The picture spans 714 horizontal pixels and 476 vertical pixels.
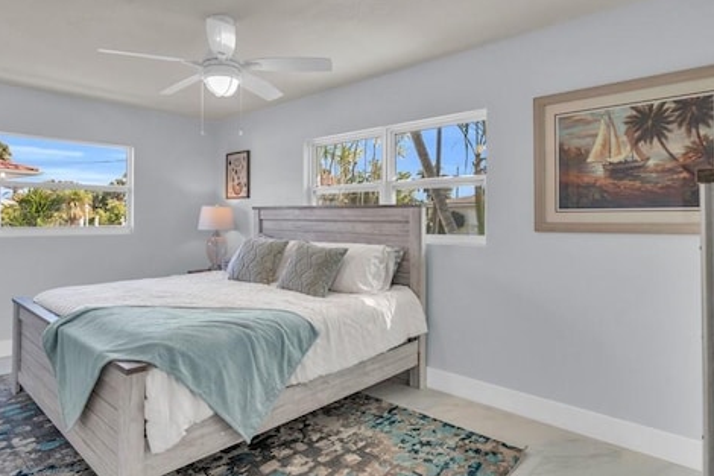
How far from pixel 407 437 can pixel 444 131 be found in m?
2.14

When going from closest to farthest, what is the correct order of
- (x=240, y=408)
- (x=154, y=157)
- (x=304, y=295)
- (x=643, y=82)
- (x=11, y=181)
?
(x=240, y=408), (x=643, y=82), (x=304, y=295), (x=11, y=181), (x=154, y=157)

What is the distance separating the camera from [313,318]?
2701 mm

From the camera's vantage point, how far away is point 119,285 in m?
3.45

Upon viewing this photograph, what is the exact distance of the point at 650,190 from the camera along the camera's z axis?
8.77 ft

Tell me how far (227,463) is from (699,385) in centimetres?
242

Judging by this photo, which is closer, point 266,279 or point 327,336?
point 327,336

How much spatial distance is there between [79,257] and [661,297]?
15.5 feet

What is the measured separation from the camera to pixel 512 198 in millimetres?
3199

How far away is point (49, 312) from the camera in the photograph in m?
2.74

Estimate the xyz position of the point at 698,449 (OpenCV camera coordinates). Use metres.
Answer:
(1.69, 1.05, 2.57)

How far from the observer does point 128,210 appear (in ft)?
16.2

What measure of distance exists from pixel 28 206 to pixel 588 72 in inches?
184

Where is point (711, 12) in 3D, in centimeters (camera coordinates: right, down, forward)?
(177, -113, 248)

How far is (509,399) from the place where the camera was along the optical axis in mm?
3267

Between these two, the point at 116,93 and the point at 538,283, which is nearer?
the point at 538,283

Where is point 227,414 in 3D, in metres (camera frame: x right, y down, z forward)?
(-0.58, 0.78, 2.13)

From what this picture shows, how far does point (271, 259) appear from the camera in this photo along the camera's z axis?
3763 millimetres

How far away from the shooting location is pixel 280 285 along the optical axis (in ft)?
11.4

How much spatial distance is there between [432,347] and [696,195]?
1.90m

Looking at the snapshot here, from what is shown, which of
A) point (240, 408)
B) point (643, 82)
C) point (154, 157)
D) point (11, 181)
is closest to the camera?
point (240, 408)

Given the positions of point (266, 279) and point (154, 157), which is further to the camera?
point (154, 157)

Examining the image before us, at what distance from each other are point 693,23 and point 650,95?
0.38 metres
